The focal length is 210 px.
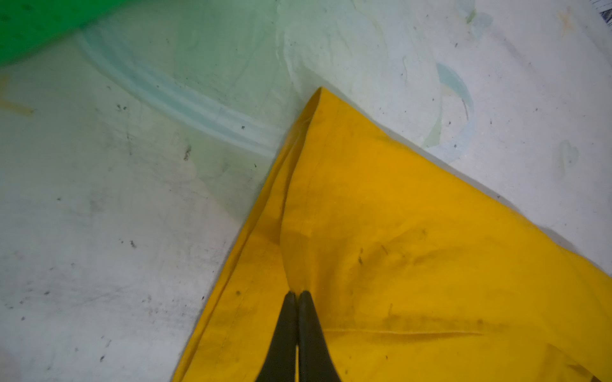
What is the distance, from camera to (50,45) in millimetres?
100

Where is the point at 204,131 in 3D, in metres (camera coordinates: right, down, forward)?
(-0.053, -0.028, 0.122)

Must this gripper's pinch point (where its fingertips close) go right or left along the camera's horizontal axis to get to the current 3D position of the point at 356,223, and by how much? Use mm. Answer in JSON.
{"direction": "right", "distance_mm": 41}

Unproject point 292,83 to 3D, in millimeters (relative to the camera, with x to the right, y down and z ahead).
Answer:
(-4, -60, 137)

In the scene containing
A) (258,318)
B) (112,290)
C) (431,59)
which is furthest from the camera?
(431,59)

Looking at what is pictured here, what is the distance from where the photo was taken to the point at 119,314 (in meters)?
0.111

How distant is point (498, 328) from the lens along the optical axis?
19.4 cm

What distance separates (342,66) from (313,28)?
29 mm

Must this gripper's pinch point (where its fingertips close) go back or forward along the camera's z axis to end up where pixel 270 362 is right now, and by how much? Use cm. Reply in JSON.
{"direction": "back", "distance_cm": 3.4}

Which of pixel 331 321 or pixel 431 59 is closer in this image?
pixel 331 321

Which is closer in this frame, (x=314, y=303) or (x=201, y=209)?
(x=201, y=209)

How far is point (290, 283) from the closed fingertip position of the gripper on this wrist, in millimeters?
44

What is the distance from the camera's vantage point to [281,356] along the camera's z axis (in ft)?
0.203

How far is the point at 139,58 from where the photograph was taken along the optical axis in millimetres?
111

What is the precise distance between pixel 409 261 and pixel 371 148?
0.085 m

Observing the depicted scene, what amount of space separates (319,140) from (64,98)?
132 millimetres

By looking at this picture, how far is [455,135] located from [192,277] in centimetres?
22.3

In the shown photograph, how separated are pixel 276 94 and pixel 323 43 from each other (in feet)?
0.158

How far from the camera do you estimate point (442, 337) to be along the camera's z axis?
173 mm

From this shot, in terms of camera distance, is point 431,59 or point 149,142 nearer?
point 149,142

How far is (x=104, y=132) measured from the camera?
0.107 m

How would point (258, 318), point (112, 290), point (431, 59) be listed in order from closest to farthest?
1. point (112, 290)
2. point (258, 318)
3. point (431, 59)

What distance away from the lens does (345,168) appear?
145mm

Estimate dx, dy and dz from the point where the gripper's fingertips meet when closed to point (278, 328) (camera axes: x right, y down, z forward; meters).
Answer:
(-0.006, -0.005, -0.022)

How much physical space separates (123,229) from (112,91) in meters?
0.066

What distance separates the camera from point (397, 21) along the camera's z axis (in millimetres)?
162

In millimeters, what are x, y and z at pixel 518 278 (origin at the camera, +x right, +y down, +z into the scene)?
(209, 84, 203)
